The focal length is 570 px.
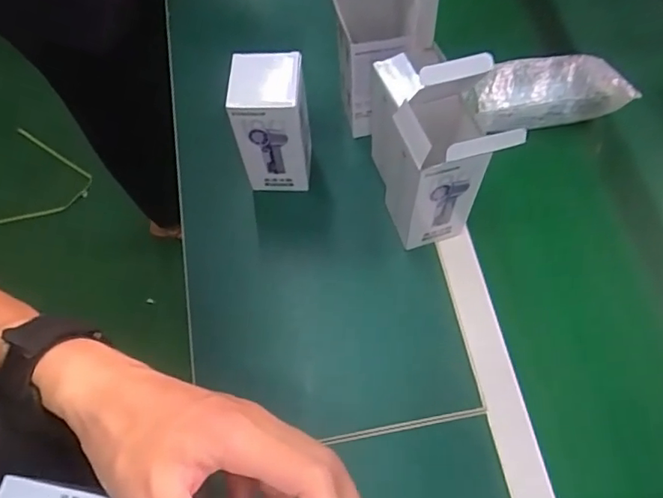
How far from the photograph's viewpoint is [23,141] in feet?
5.476

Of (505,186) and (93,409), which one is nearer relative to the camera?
(93,409)

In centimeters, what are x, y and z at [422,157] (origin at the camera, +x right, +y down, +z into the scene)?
(8.3, -8.5, 52.2)

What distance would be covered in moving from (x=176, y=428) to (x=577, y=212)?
614mm

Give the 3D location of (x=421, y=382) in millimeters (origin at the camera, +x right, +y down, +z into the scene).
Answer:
(116, 172, 732)

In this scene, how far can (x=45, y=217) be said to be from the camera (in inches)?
63.48

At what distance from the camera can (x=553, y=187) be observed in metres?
0.733

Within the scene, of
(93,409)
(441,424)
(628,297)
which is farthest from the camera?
(628,297)

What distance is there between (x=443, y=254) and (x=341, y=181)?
0.176m

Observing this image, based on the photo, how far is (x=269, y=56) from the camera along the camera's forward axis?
59.6cm

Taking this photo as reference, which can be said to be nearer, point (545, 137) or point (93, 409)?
point (93, 409)

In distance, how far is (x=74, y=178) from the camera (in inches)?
63.65

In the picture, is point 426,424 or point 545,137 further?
point 545,137

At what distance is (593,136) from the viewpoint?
758 mm

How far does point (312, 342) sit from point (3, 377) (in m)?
0.544

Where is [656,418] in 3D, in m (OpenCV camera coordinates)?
(0.412, 0.214, 0.718)

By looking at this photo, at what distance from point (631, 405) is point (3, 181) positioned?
1.684 meters

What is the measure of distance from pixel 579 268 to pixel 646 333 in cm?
11.5

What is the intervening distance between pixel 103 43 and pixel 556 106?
2.270 ft

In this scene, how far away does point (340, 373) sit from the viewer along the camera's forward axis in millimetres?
782

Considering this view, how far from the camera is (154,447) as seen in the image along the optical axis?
0.242 metres

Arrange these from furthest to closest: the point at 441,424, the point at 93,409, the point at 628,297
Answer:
the point at 628,297 → the point at 441,424 → the point at 93,409

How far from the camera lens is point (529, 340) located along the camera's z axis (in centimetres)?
78.3
